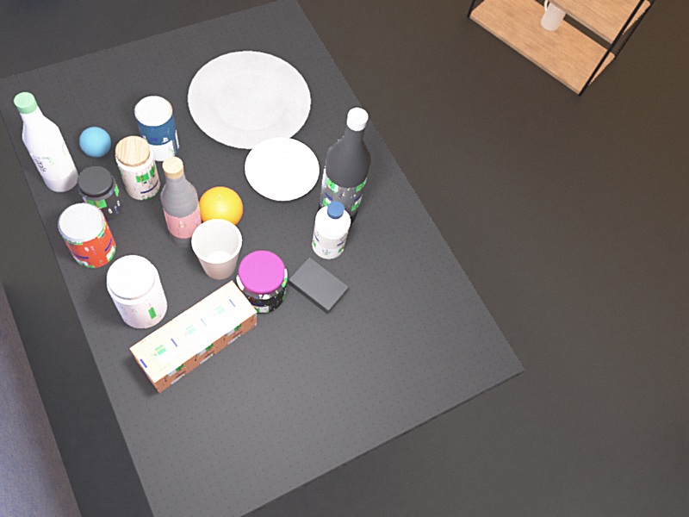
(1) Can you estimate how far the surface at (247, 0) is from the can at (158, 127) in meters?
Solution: 1.58 m
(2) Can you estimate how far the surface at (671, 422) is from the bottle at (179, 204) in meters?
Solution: 1.69 m
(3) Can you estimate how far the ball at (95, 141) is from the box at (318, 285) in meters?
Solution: 0.50 m
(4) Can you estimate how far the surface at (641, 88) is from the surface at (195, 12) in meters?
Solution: 1.74 m
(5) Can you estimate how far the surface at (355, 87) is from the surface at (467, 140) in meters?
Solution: 0.45 m
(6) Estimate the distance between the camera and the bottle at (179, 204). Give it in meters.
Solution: 1.11 m
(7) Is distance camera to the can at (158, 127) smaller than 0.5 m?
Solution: No
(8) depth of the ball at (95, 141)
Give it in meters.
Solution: 1.26 m
